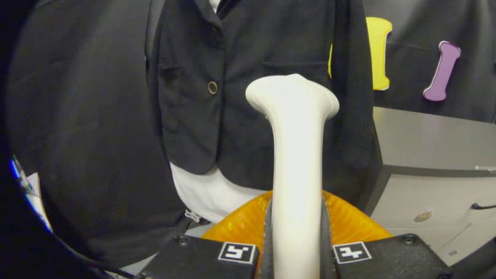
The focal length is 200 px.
Report the point-to-point distance between the white shirt located at (208, 193) and the grey drawer cabinet located at (453, 166). I need it in cm. Just the number. -> 45.5
Report the point-to-point distance between the black jacket located at (264, 49) and the white garment steamer located at (294, 160). I need it in cm. Just the number. -> 22.8
Report the point-to-point distance between pixel (142, 76) and pixel (254, 67). I need it in cm. Just the number. -> 86.3
Report the point-to-point distance between pixel (178, 184) and pixel (455, 32). I need it in cm. Just the number. -> 114.4
Report the point-to-point distance between pixel (186, 71) and pixel (275, 14). I need it in cm. Just the number. -> 20.2
Depth of the black jacket located at (264, 49) from the viewer in cm? Just the number. -> 27.4
How far from the camera would you say the white garment steamer located at (294, 160) is in cm? Just the number. -> 12.4
